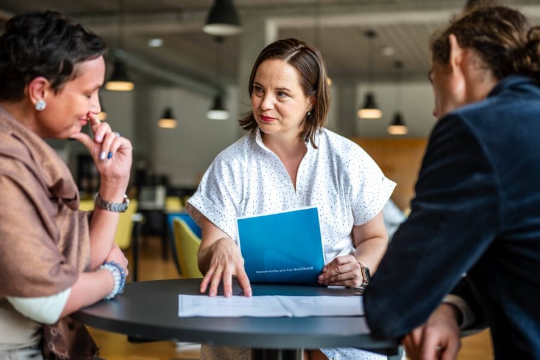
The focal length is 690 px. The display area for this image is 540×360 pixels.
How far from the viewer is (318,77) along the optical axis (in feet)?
7.49

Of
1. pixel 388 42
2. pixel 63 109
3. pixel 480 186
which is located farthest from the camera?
pixel 388 42

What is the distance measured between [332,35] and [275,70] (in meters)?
10.8

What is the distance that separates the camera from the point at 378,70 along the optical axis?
654 inches

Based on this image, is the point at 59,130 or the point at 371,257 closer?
the point at 59,130

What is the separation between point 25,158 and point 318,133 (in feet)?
3.80

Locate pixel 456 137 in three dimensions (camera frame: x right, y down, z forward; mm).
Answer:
(328, -74, 1213)

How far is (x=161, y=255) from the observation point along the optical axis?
11.5 meters

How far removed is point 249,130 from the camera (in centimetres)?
242

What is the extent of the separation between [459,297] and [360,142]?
54.3ft

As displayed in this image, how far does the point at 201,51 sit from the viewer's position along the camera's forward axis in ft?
47.5

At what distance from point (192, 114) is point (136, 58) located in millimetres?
5569

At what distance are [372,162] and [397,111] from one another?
15.9 metres

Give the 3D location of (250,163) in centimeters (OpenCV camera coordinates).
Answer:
(-6, -5, 228)

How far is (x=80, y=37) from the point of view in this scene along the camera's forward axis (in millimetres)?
1515

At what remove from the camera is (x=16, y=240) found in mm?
1325

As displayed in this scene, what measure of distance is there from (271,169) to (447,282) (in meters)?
1.12

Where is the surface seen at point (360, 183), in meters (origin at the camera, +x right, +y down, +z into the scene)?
(0.30, 0.01, 2.25)

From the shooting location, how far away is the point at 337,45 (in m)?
13.8

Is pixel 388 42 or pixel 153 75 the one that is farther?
pixel 153 75

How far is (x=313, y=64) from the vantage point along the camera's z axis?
7.38ft

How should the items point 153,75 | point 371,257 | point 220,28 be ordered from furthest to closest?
point 153,75
point 220,28
point 371,257

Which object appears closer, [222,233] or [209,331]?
[209,331]
